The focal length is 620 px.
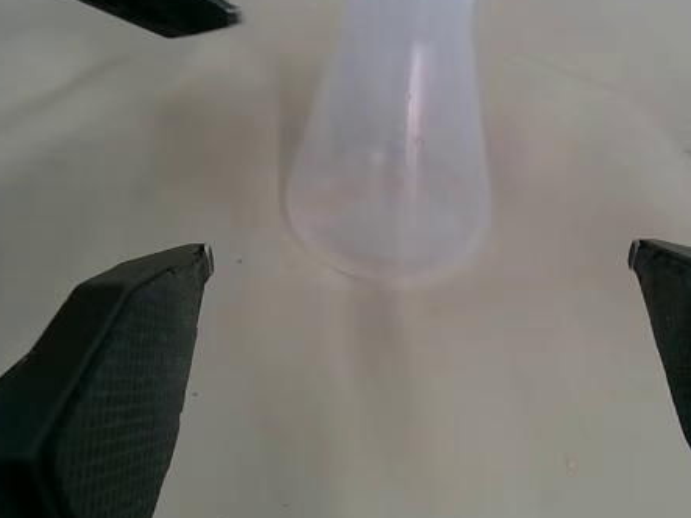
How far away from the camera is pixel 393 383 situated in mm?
208

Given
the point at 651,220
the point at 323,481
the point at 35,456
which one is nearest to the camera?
the point at 35,456

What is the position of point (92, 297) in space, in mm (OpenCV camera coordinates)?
(-30, 4, 76)

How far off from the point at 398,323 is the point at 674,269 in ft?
0.469

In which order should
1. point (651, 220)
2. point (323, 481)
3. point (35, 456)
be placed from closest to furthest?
point (35, 456)
point (323, 481)
point (651, 220)

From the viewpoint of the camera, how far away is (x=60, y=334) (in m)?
0.070

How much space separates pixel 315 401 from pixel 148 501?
124 mm

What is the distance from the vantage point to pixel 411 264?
0.237 m

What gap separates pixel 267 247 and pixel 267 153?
56 mm

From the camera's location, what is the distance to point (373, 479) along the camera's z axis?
0.609 ft

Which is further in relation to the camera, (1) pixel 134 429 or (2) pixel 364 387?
(2) pixel 364 387

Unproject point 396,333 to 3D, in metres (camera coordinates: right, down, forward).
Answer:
(0.019, 0.026, 0.222)

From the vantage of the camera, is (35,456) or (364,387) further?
(364,387)

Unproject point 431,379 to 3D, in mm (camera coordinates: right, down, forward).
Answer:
(29, 41, 209)

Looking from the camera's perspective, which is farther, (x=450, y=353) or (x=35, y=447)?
(x=450, y=353)

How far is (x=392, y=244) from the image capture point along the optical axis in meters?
0.236

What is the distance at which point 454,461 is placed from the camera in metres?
0.190

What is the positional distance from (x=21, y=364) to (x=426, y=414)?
0.151 meters

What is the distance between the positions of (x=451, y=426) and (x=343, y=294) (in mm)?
64

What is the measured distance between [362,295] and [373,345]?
0.022m

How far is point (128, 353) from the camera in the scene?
7.3cm

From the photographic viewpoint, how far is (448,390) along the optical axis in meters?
0.207

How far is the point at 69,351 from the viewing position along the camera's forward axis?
6.7 centimetres
